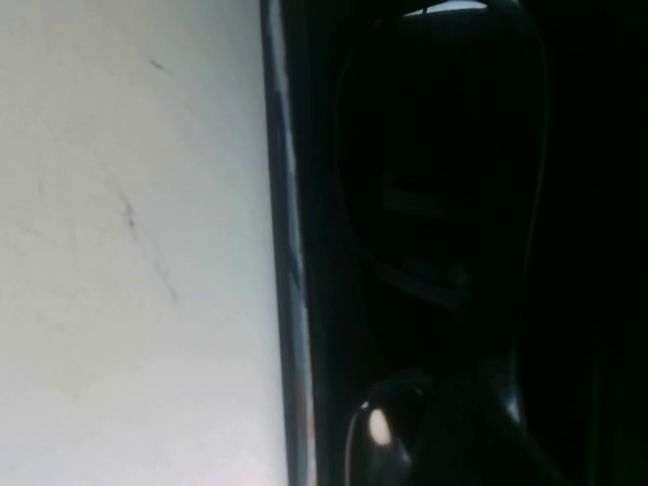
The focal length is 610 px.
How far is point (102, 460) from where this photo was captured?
0.15 metres

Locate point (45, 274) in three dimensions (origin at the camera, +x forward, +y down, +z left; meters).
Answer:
(0.138, 0.004, 0.062)

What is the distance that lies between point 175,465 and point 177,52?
9.7 cm

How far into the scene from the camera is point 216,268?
5.60 inches

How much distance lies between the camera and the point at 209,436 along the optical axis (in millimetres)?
151

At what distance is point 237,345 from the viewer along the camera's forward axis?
0.15m

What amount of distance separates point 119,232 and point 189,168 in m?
0.02

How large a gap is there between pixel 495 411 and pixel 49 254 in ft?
0.34

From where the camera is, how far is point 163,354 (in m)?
0.14

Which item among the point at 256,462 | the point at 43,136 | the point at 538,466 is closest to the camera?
the point at 538,466

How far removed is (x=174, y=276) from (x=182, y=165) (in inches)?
1.00

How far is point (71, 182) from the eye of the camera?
0.13 meters

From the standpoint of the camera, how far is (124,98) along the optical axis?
0.435 ft

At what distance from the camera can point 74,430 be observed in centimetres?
14.5

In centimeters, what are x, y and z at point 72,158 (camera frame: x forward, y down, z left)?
(13.4, -2.1, 5.4)

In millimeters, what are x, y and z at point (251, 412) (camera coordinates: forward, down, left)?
(152, 39, 17)

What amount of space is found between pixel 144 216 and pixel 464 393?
0.276ft

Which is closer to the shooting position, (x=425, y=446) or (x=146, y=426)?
(x=425, y=446)

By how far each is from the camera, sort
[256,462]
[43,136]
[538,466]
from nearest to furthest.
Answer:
1. [538,466]
2. [43,136]
3. [256,462]

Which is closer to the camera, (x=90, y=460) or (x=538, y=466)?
(x=538, y=466)

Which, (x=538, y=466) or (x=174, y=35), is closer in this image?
(x=538, y=466)

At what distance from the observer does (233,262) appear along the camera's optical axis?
14.3 centimetres

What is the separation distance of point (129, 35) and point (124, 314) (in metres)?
0.06
